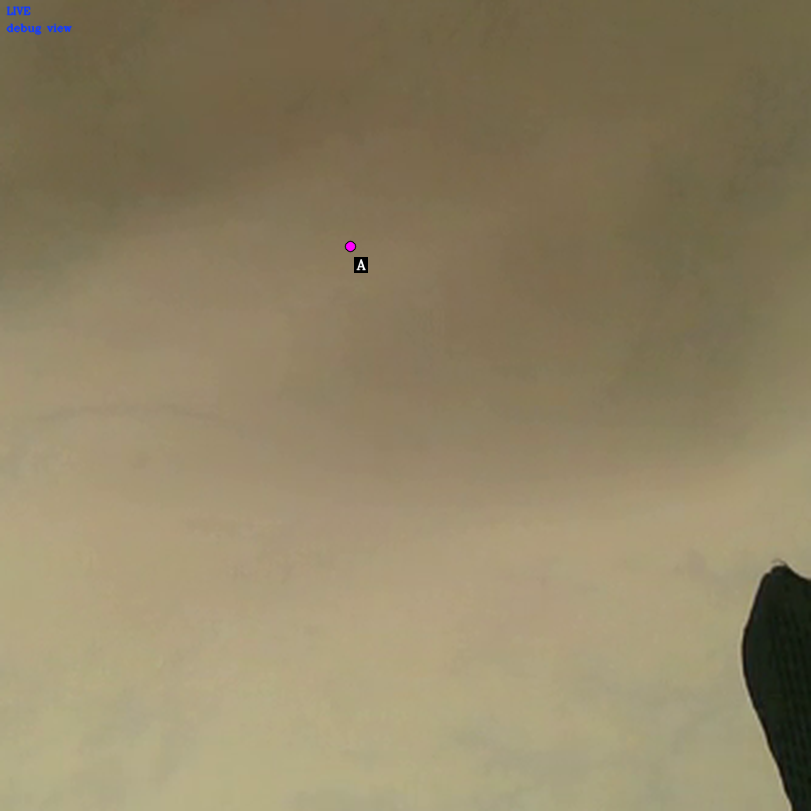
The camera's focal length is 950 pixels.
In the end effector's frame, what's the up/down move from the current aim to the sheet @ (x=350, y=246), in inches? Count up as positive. +0.6
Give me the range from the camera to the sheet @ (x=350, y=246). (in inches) 5.5
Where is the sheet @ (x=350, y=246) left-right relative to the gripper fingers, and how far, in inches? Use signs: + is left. -0.4
